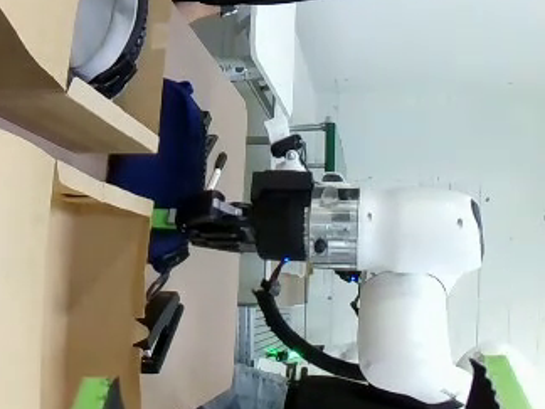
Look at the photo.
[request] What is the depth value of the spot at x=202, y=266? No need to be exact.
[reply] Approx. 101 cm.
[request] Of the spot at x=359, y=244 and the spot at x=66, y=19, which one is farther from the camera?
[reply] The spot at x=359, y=244.
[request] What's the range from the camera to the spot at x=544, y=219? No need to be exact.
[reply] Approx. 332 cm.
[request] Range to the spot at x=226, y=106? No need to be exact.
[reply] Approx. 114 cm.
